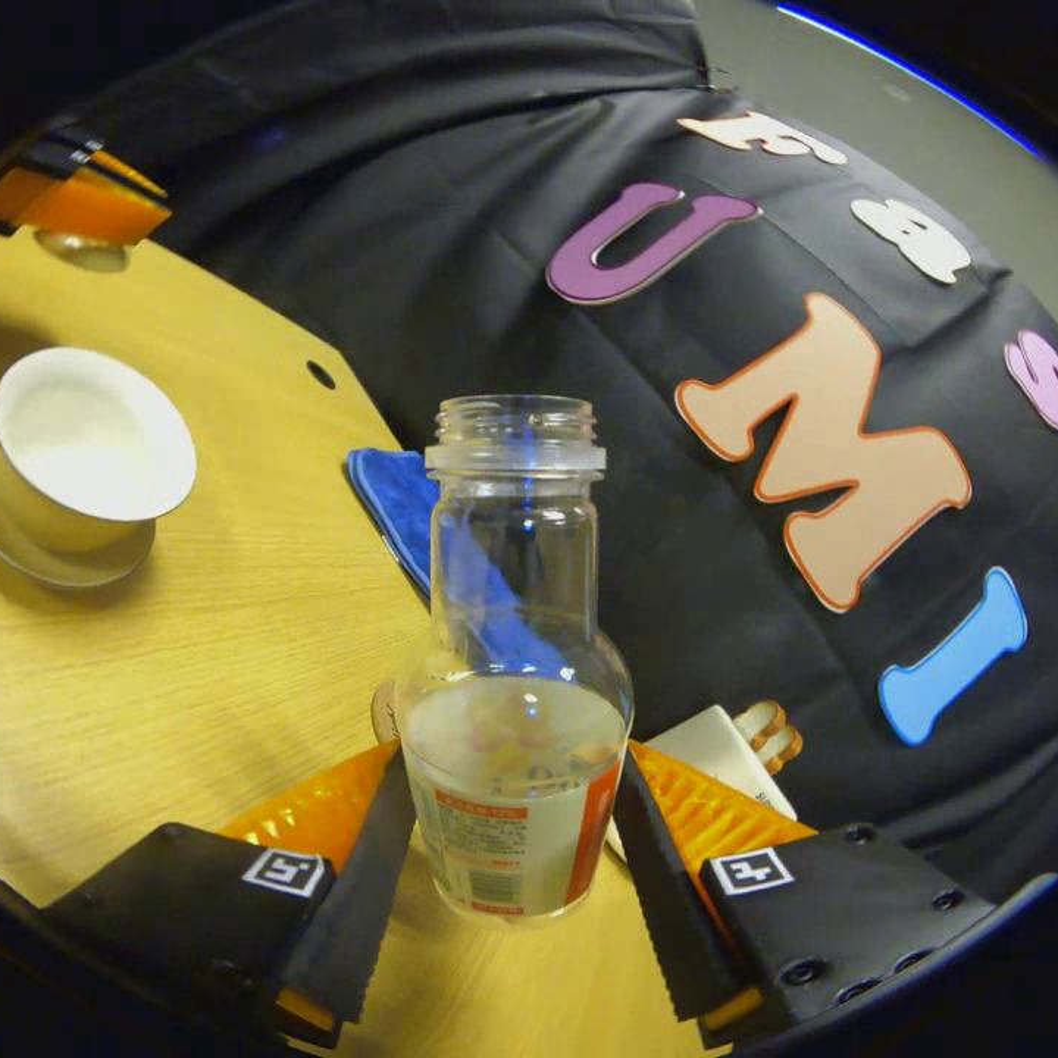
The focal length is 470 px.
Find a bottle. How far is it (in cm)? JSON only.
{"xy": [510, 692], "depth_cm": 9.1}
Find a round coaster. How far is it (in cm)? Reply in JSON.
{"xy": [125, 556], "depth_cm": 16.7}
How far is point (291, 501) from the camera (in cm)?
35.9
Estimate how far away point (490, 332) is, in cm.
62.1
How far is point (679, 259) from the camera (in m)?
0.498
